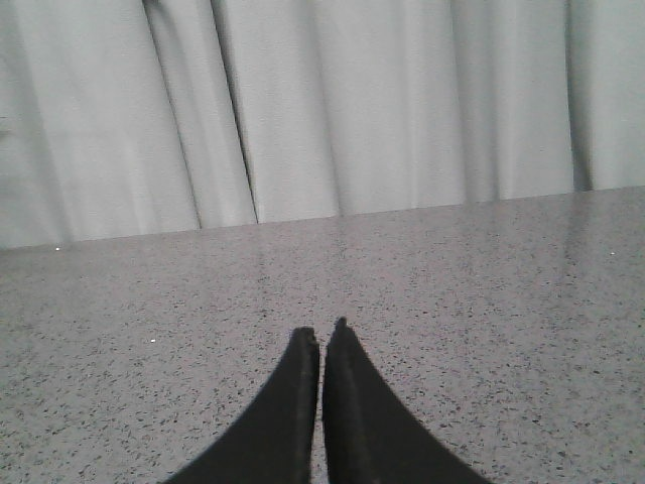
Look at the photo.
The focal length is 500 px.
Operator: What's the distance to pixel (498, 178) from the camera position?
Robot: 624 millimetres
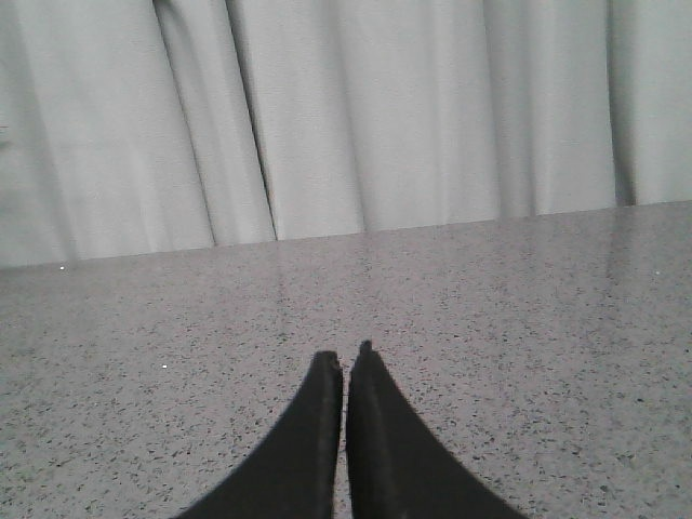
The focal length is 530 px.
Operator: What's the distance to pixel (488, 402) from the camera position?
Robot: 293 millimetres
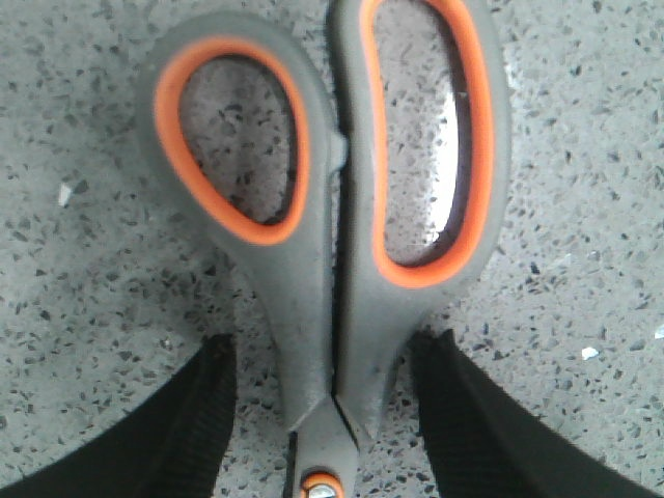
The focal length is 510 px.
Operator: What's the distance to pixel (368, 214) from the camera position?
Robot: 113 millimetres
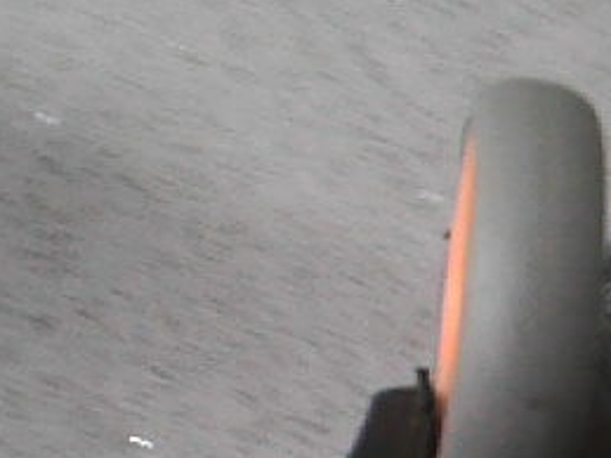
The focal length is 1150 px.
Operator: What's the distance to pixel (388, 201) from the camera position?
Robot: 413 millimetres
